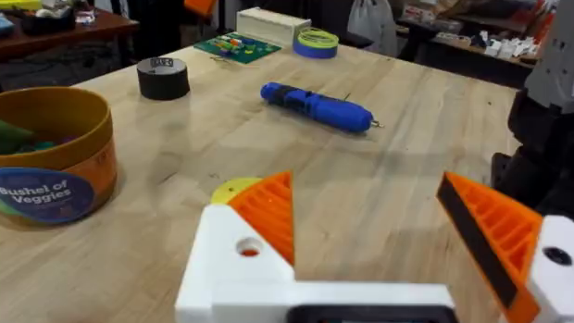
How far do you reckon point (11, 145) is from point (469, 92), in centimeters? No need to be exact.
About 85 cm, straight-line.
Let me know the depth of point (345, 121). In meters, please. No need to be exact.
It's roughly 0.56 m from the lens.
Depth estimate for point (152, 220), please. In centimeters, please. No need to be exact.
Roughly 37 cm.
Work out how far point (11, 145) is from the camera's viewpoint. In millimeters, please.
It's roughly 358 mm from the lens.
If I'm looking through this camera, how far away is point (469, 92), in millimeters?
It's about 792 mm away.
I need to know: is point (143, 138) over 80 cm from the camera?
Nope
